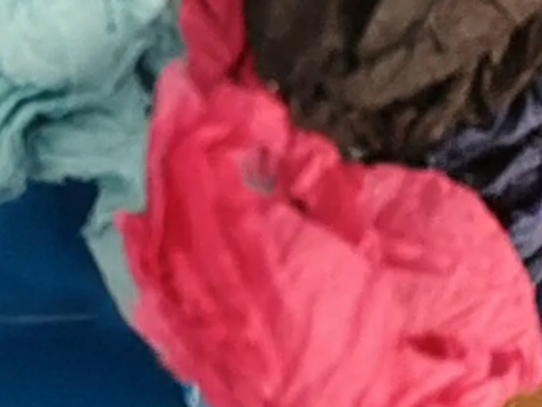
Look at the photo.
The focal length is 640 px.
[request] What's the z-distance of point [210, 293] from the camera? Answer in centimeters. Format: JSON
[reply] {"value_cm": 5}
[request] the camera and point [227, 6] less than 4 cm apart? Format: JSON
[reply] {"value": false}
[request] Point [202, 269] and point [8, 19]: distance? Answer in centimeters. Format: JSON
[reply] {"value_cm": 3}
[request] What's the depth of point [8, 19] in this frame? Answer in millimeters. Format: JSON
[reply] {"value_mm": 60}
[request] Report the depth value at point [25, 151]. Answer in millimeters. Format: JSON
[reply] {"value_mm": 70}
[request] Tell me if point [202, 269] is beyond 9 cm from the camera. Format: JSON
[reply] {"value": false}
